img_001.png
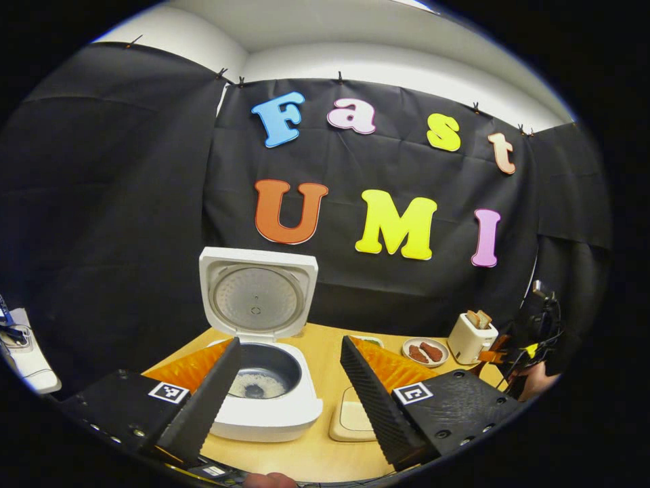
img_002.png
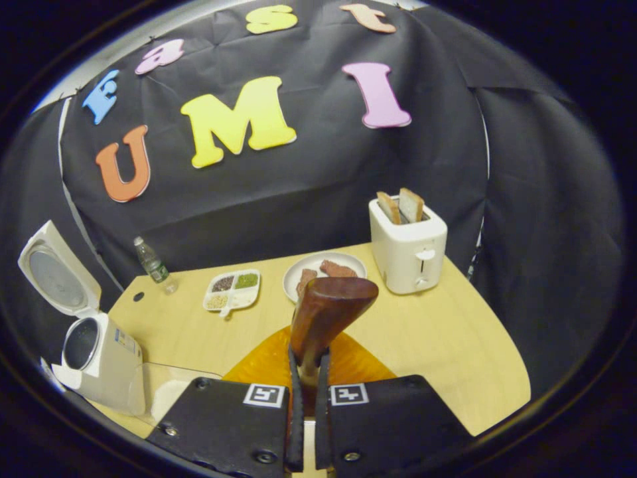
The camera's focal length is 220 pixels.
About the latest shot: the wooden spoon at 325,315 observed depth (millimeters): 78
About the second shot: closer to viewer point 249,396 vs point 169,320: point 249,396
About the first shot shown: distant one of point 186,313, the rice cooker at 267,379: point 186,313
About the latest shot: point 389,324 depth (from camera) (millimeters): 355
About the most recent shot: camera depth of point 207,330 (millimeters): 402
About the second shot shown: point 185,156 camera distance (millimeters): 578
